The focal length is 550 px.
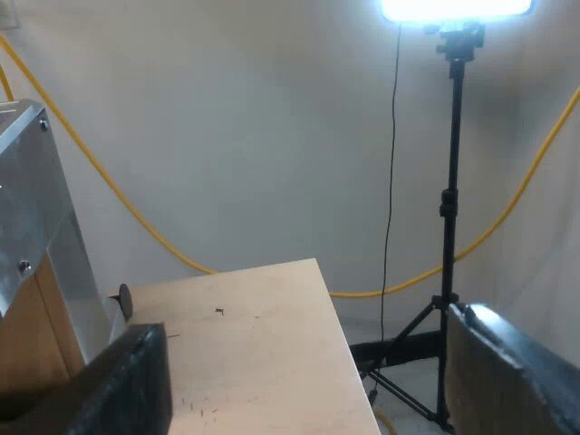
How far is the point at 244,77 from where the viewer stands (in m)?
1.200

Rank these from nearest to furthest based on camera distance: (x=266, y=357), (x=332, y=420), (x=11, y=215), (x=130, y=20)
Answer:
(x=11, y=215) < (x=332, y=420) < (x=266, y=357) < (x=130, y=20)

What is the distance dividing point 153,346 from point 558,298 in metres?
1.402

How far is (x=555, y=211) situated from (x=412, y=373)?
27.88 inches

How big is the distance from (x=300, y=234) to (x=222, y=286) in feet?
1.890

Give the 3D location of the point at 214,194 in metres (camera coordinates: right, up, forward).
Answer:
(-0.197, 0.078, 1.299)

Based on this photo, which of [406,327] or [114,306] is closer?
[114,306]

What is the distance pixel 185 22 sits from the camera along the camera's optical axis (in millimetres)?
1127

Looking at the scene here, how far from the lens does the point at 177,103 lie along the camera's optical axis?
3.915ft

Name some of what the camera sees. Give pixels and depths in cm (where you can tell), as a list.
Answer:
- small dark disc (125, 301): 76.9 cm
- yellow cable (137, 216)
- light tripod (450, 227): 119.4 cm

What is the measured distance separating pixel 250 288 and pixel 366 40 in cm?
67.7

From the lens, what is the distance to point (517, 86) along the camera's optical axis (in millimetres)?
1339

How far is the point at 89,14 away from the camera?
3.561 ft

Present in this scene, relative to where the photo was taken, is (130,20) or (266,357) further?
(130,20)

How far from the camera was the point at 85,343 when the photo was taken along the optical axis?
0.581 metres

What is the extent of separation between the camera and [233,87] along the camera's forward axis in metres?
1.205

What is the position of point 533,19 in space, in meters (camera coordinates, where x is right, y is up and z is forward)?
(0.513, 0.454, 1.218)

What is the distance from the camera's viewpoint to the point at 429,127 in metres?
1.350
